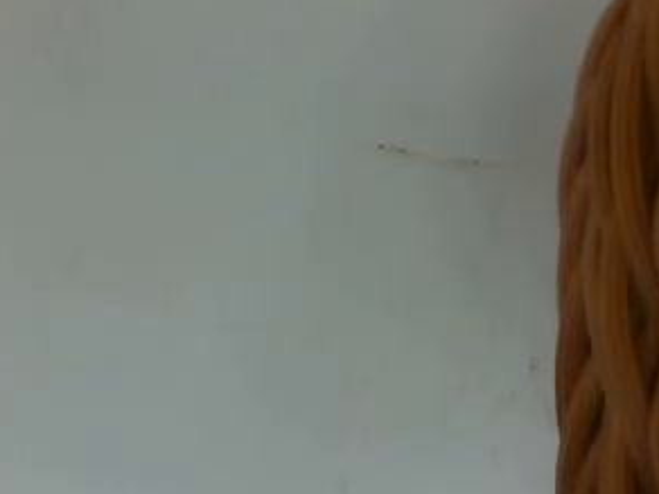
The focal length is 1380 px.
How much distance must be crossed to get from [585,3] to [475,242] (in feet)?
0.30

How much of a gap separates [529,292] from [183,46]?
0.13 metres

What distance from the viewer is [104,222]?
37.1 centimetres

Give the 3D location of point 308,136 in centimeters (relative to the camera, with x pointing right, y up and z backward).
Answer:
(-0.6, 3.2, -40.5)

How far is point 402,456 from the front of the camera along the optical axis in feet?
1.33

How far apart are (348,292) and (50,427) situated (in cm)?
9.9

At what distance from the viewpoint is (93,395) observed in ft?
1.19

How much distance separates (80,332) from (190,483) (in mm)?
51

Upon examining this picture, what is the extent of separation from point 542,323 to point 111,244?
0.461 feet

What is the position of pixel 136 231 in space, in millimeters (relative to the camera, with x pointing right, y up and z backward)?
(-52, 4, -375)

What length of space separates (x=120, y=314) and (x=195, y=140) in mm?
54

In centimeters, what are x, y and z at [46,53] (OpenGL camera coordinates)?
(-7.5, 5.1, -37.0)

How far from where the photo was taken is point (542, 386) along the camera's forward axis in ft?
1.41

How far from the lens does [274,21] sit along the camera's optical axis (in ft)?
1.33

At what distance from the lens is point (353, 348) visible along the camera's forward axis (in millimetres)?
402

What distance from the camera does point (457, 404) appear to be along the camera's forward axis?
415 mm

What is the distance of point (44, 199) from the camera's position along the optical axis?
364 mm

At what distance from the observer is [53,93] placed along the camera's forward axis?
0.37 metres
